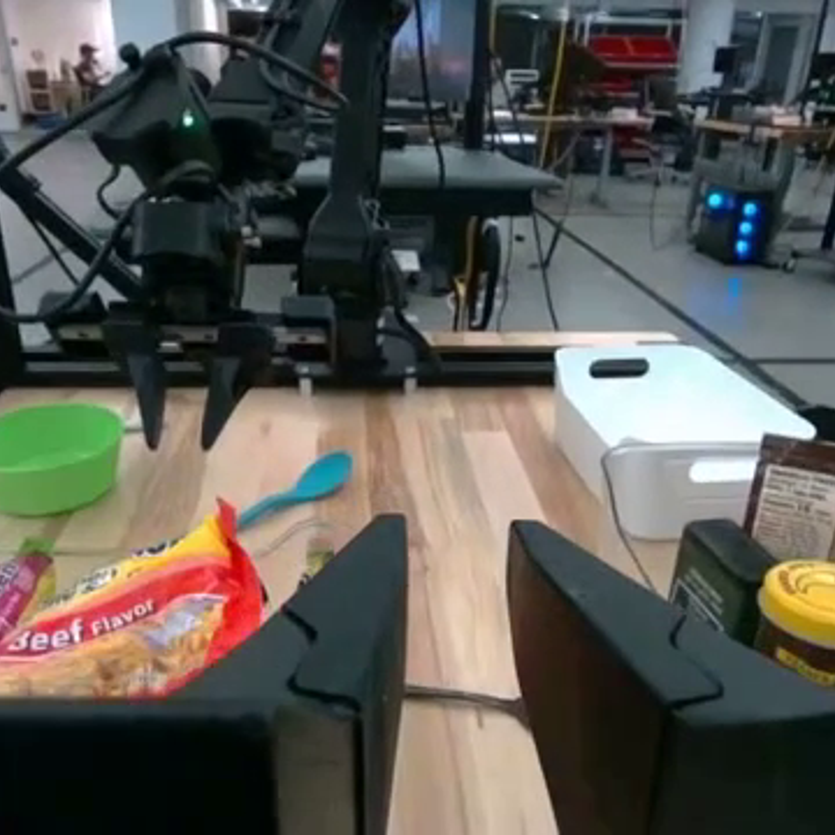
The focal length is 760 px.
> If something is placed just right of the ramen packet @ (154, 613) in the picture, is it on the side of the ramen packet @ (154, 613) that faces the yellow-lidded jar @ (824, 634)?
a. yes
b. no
a
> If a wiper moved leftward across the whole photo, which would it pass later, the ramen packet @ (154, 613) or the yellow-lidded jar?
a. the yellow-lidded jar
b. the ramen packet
b
